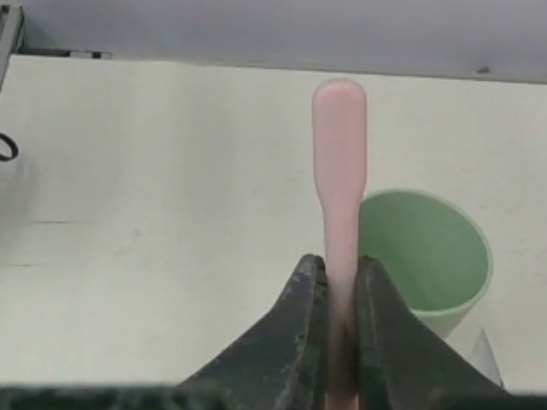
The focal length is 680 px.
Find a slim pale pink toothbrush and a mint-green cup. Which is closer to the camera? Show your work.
Slim pale pink toothbrush: at (338, 101), depth ≈ 12.0 cm
Mint-green cup: at (435, 249), depth ≈ 40.8 cm
Compare the depths: 12.0 < 40.8
Closer: slim pale pink toothbrush
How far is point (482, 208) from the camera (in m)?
0.624
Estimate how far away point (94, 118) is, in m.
0.602
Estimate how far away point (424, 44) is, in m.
0.814
